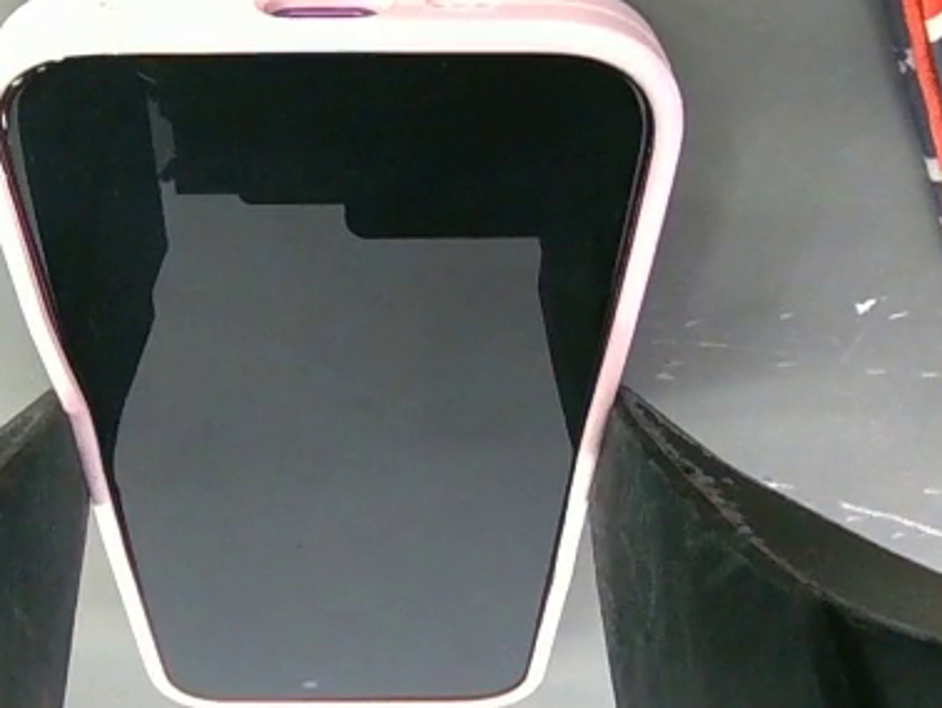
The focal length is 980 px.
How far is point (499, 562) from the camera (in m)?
0.156
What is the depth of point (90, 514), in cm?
13.0
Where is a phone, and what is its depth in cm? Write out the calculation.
Pixel: (330, 390)
Edge pixels: (36, 346), (631, 346)
Apparent size = 631 − 36 = 595 px
Physical size ≈ 7.6 cm
Distance = focal length × physical size / apparent size = 980 × 7.6 / 595 = 12.5 cm
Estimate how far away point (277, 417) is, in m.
0.134
